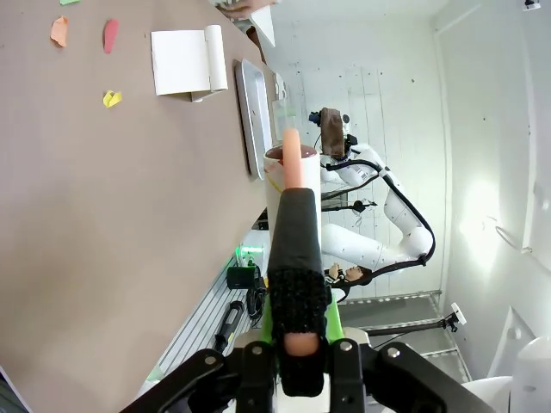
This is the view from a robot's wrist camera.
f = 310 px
viewer distance to the black-sleeved handle located at 297,257: 4.3 inches
viewer distance to pixel 498,359: 86.8 inches
viewer distance to pixel 532,277: 71.0 inches
viewer distance to pixel 502,149: 86.7 inches
viewer distance to pixel 306,334: 4.0 inches
viewer distance to pixel 495,323: 92.2 inches
